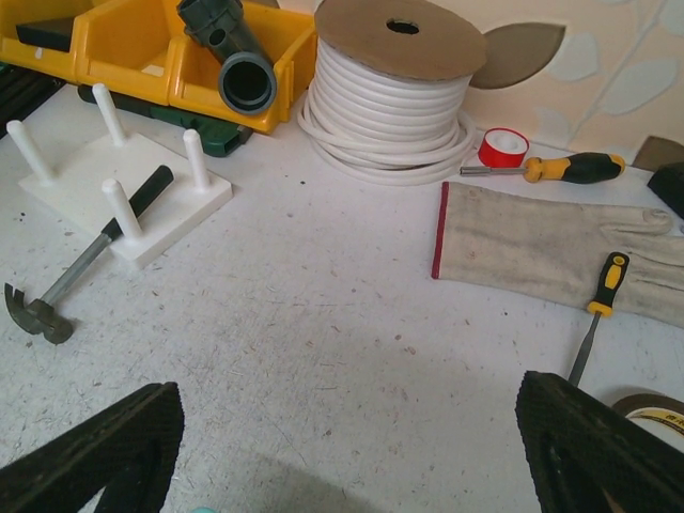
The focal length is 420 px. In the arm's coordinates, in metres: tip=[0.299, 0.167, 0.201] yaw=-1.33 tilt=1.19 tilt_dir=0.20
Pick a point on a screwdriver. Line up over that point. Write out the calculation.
Screwdriver: pixel (613, 271)
Where the gripper would land: below the image
Offset right in the image ≈ 0.231 m
Offset up in the image ≈ 0.172 m
Image right, in the arm's axes = (cos(yaw), sin(yaw)) = (cos(-1.33), sin(-1.33)) = (0.238, -0.971)
Image up, in the arm's axes = (-sin(yaw), cos(yaw)) = (0.971, 0.238)
Move = offset right · image right + offset up · image up = 0.231 · (0.238, -0.971) + 0.172 · (0.971, 0.238) = (0.222, -0.183) m
Goal = tip + move = (0.299, 0.167) + (0.222, -0.183) = (0.521, -0.016) m
Distance to move = √(0.222² + (-0.183)²) = 0.288 m
Lined up before the move (within 0.02 m)? 0.288 ≥ 0.02, so no
